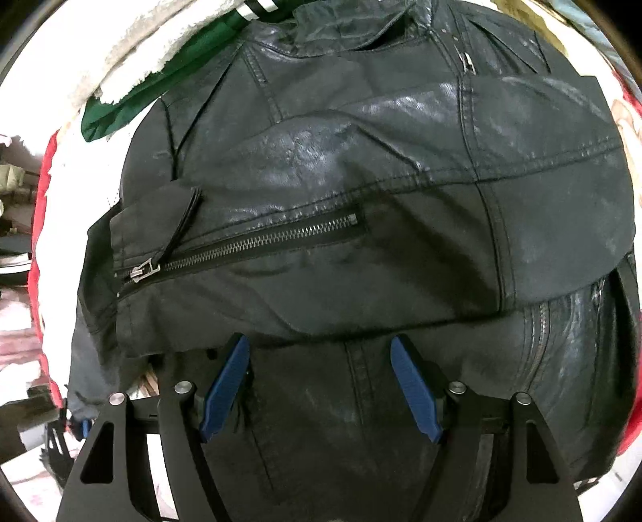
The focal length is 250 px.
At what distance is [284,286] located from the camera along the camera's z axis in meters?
0.14

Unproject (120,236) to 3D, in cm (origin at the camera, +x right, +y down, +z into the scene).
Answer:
(-18.5, -3.4, 17.1)

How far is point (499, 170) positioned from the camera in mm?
107

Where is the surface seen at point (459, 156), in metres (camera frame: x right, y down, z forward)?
(0.079, -0.067, 0.114)

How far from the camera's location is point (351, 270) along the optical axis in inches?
5.27

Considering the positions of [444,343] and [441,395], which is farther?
[444,343]

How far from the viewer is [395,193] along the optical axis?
0.409 feet

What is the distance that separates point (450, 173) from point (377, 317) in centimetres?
8.9

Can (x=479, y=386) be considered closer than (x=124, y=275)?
Yes

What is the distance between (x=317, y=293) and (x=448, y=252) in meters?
0.07

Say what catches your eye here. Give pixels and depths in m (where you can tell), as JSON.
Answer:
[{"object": "zipper", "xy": [249, 245], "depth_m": 0.145}, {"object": "black leather jacket", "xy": [361, 181]}]

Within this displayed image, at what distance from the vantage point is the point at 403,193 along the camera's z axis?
0.405 feet

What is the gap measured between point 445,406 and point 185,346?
0.17 meters

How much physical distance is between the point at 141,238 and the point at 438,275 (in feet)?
0.72

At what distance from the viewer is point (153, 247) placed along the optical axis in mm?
162

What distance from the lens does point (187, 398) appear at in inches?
2.64

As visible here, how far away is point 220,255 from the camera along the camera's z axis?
15.0cm
